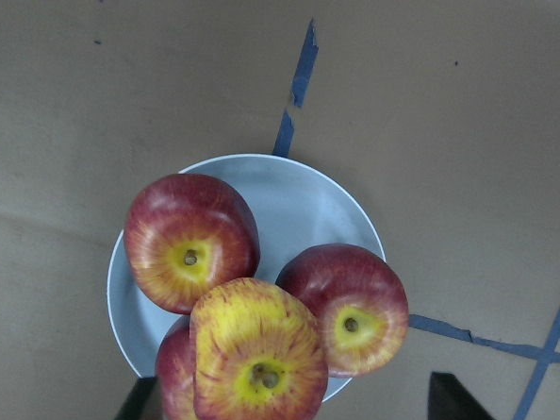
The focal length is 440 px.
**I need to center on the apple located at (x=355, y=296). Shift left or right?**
Right

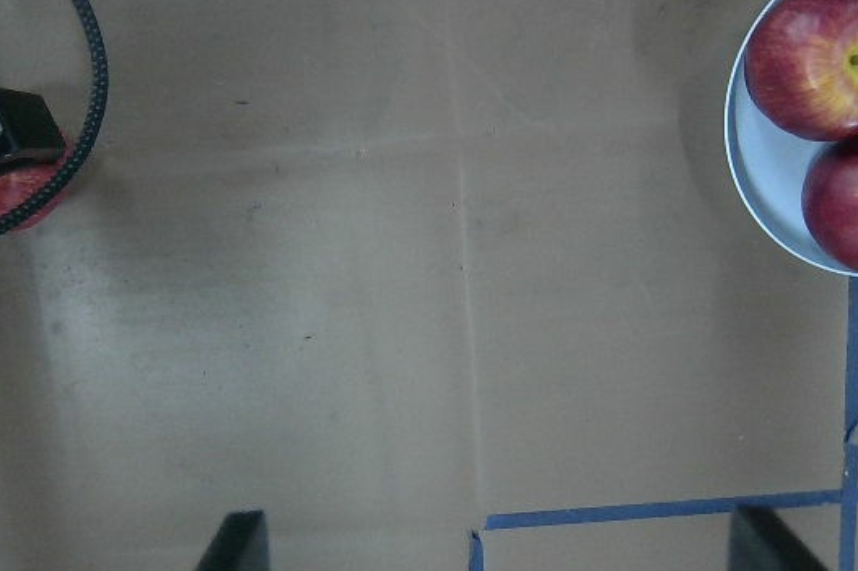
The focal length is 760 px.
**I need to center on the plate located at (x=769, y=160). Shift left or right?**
Right

